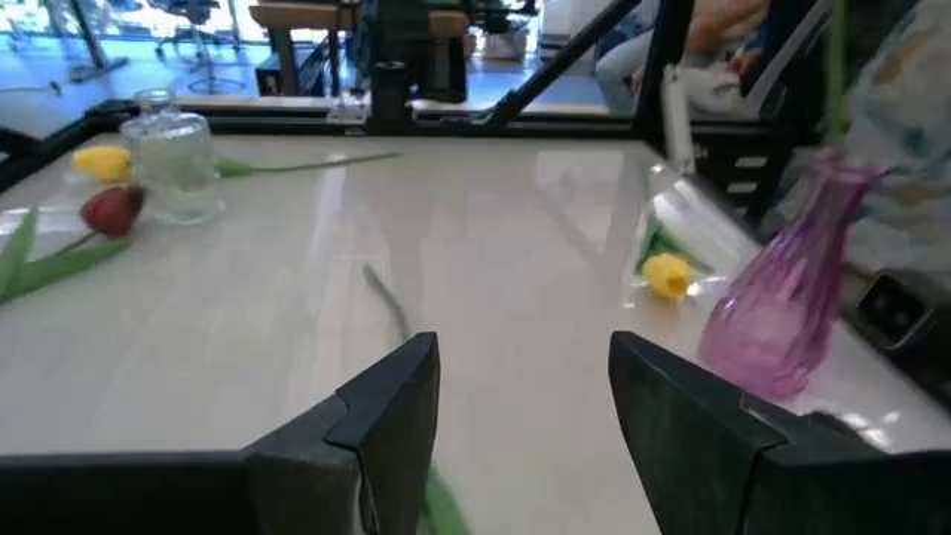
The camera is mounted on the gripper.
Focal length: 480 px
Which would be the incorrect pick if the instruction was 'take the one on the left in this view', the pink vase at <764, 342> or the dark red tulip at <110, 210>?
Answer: the pink vase
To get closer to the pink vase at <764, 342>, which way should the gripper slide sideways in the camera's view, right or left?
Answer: right
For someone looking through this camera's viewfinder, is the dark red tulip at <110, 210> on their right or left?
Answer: left
